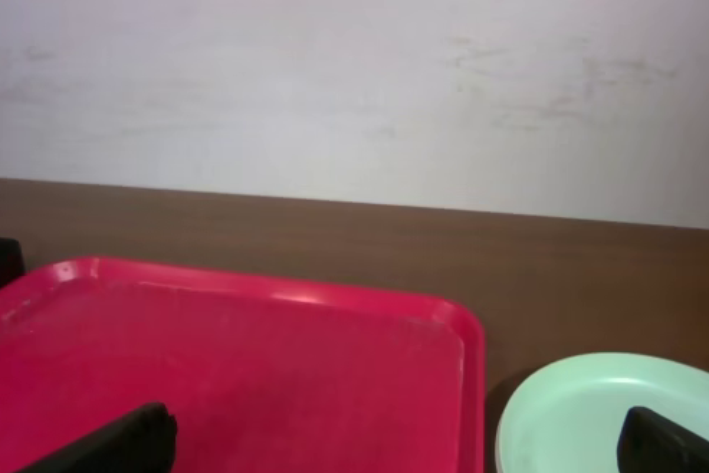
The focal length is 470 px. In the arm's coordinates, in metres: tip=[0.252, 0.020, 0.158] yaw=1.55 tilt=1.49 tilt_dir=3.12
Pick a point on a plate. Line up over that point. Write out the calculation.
Plate: at (568, 404)
Going straight down, the gripper lands: below the picture
Gap right in the picture: about 0.118 m
Gap up in the picture: about 0.156 m
Picture right, in the arm's axes = (cos(yaw), sin(yaw)) = (cos(1.55), sin(1.55)) = (0.021, 1.000)
Picture up, in the arm's axes = (-sin(yaw), cos(yaw)) = (-1.000, 0.021)
Move = gap right * picture right + gap up * picture up = 0.118 * (0.021, 1.000) + 0.156 * (-1.000, 0.021) = (-0.154, 0.121) m
Goal = tip + move = (0.252, 0.020) + (-0.154, 0.121) = (0.098, 0.141) m
Length of the move = sqrt((-0.154)^2 + 0.121^2) = 0.196 m
Lined up already (within 0.02 m)? 0.196 >= 0.02, so no
